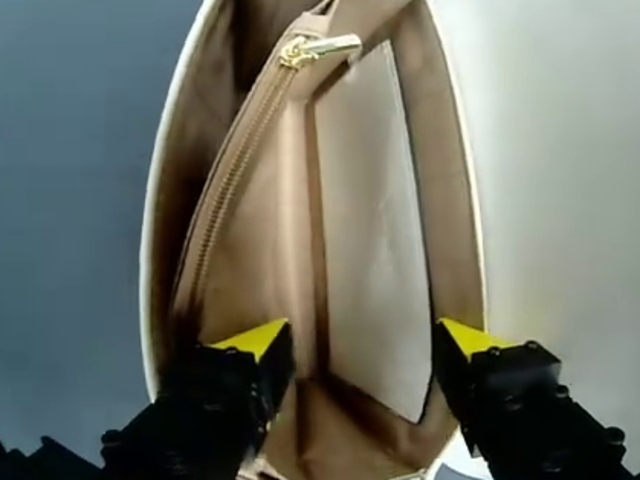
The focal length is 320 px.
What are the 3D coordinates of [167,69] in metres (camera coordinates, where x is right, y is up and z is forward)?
(-0.098, 0.099, 0.164)

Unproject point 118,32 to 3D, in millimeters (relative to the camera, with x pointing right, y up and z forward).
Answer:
(-137, 124, 147)

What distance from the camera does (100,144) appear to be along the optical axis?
15.1 cm

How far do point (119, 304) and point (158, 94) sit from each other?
4.84 inches

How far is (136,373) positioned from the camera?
6.27 inches

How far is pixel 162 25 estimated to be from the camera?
0.159 meters

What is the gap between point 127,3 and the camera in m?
0.146

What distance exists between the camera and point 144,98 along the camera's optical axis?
0.160 meters

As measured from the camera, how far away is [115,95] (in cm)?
15.2

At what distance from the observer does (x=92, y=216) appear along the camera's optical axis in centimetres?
15.1

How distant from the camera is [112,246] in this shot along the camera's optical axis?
156mm

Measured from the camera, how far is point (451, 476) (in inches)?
10.21

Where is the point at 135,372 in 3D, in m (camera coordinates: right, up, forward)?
(-0.111, -0.080, 0.159)
